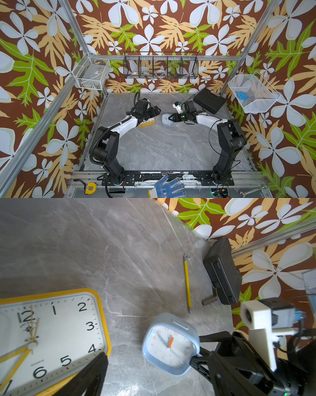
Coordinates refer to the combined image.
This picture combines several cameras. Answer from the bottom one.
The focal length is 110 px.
To be level with the key seen at (187, 283), the gripper must still advance 27 centimeters.
The side-to-side move that centers the gripper on the key seen at (187, 283) is 10 centimeters right.
